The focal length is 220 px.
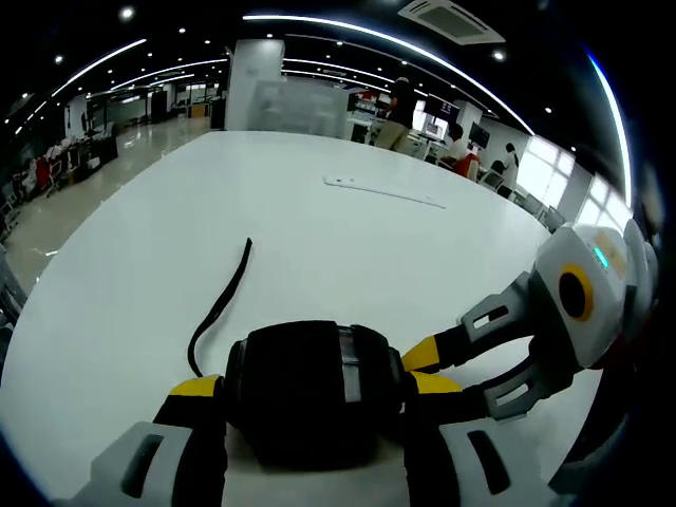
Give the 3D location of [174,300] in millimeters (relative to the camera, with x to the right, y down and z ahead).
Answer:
(-134, 29, 164)

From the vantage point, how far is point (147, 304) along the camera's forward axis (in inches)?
5.98

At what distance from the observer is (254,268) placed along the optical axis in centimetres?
21.2

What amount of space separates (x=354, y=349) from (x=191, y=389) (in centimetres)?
7.2

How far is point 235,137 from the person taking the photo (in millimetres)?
631

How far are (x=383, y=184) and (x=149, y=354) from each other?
51.4 centimetres

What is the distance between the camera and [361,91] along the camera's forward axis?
14.260 ft

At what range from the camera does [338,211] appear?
12.97 inches

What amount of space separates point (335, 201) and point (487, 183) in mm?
4140

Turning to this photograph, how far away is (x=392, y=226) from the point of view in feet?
1.081

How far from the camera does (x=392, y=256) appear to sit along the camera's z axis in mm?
270

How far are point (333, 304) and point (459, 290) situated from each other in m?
0.170

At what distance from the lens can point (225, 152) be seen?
1.582 feet

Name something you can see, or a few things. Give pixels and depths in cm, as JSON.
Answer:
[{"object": "black tape measure", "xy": [313, 391], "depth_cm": 6.4}, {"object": "white power strip", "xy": [382, 189], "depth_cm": 44.6}]

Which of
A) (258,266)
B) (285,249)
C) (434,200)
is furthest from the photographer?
(434,200)

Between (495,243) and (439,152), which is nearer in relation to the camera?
(495,243)

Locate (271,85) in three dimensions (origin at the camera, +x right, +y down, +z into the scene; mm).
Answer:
(-267, -886, 800)

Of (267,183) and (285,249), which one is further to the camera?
(267,183)
